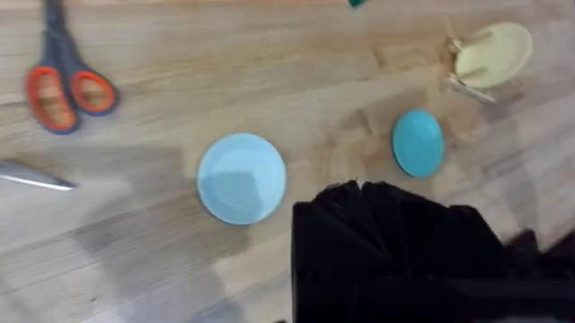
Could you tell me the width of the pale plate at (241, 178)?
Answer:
~11.6cm
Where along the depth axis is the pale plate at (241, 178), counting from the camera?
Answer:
~41.2cm
